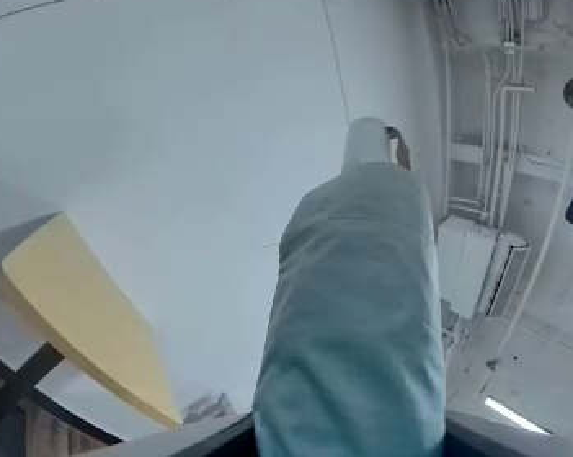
**Which sits closer to the camera, the spot at (216, 309) or the pale blue folded fabric near (350, 410), in this frame?**
pale blue folded fabric near (350, 410)

**How far does the spot at (449, 273) lie from the point of view of this shot (centimeters)?**
196.6

**What distance separates the spot at (126, 317) from the camera (centimeters)?**
82.8

**Estimate the depth separation of the spot at (268, 84) relative to the spot at (335, 351). Use centimeters.**
104.5

**Could you figure out which of the spot at (466, 188) and the spot at (128, 173) is farther away?**
spot at (466, 188)

**For the log: distance between the spot at (126, 317) and the pale blue folded fabric near (350, 410) (centimeters)?**
101.0

